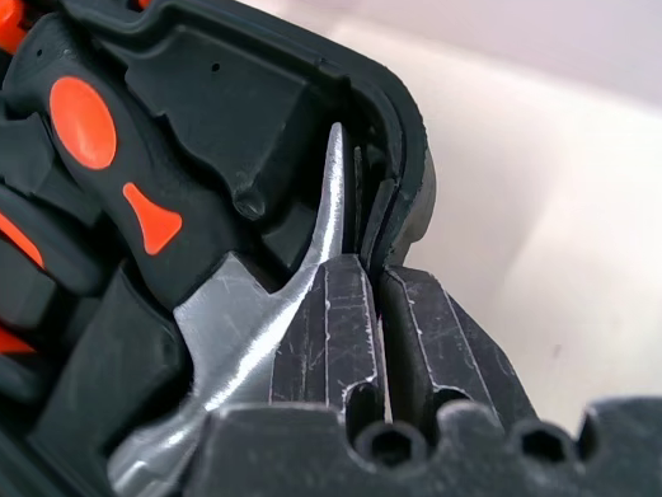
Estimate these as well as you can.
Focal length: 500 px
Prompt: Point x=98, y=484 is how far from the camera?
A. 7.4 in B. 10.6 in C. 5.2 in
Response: C

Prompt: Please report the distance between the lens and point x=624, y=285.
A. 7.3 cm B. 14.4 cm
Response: B

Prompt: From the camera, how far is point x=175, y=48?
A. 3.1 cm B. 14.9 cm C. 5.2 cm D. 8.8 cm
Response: B

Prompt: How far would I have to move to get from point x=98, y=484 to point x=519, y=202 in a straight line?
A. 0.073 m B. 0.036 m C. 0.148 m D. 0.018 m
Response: C

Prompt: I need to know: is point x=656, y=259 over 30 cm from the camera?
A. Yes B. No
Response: B

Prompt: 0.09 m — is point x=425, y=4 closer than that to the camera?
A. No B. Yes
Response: A

